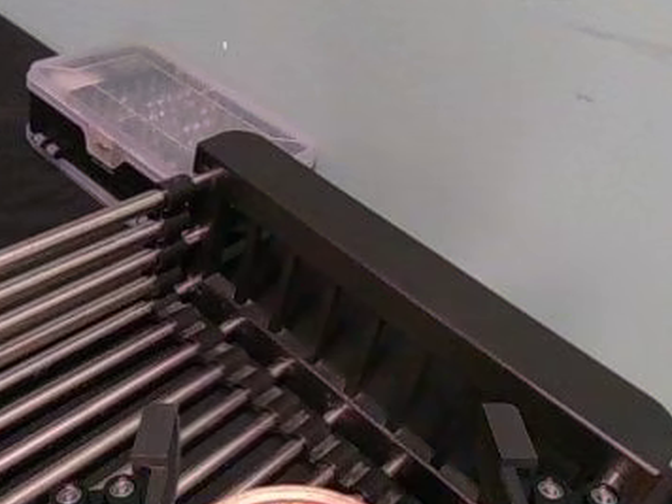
whats closer to the camera the point at x=44, y=325 or the point at x=121, y=165
=> The point at x=44, y=325
Depth estimate for the point at x=355, y=40, please.
=> ~38.1cm
Along the viewing direction, how far away is the point at x=610, y=168?
=> ~32.1cm
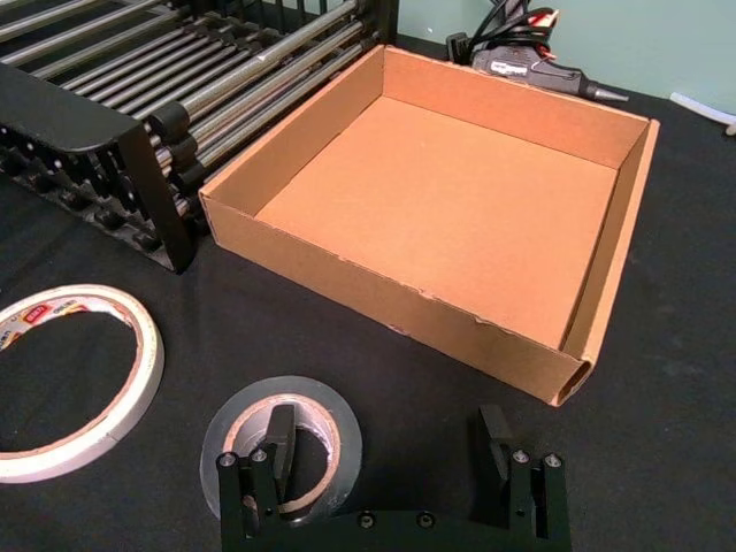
whats closer to the camera the point at x=600, y=142 or the point at x=491, y=331
=> The point at x=491, y=331
Depth estimate for the point at x=614, y=420, please.
=> ~20.1cm
Along the viewing direction, how far away is the point at x=255, y=102?
=> ~25.4cm
